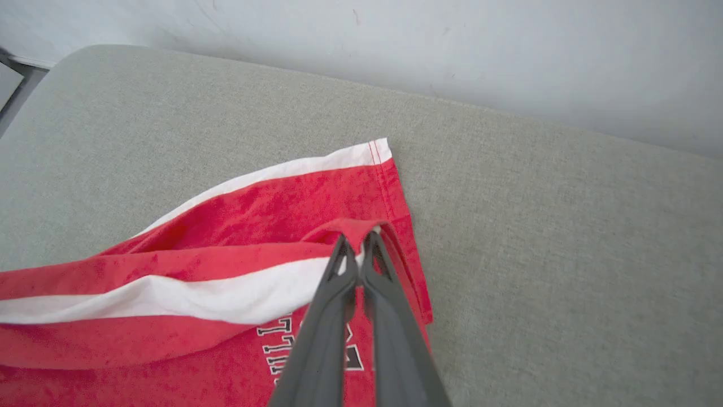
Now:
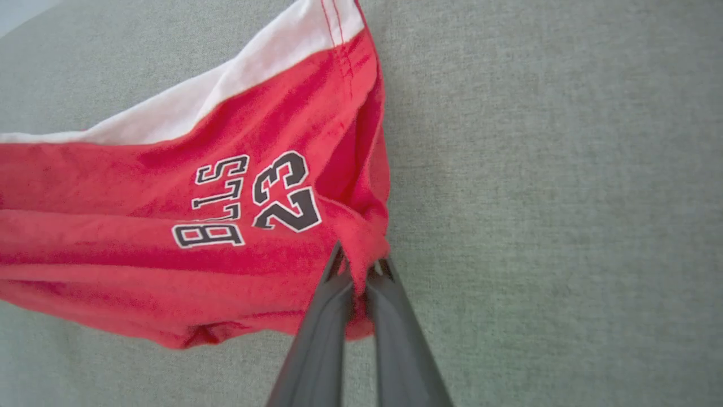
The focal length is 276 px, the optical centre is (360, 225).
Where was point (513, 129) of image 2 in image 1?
out of view
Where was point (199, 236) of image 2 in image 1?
out of view
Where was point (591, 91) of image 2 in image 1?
out of view
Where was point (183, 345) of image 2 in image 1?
out of view
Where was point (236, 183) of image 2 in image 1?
out of view
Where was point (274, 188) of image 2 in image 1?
out of view
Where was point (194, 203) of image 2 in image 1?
out of view
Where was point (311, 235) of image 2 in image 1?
out of view
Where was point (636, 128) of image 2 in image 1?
out of view
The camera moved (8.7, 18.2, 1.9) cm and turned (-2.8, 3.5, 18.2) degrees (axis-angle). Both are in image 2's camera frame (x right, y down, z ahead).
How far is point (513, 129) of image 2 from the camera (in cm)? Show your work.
Same point in image 1: out of view, so can't triangulate
Depth by eye ≈ 12.2 cm
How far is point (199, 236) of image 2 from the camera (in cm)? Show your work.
Same point in image 1: out of view, so can't triangulate
Depth by eye ≈ 14.1 cm
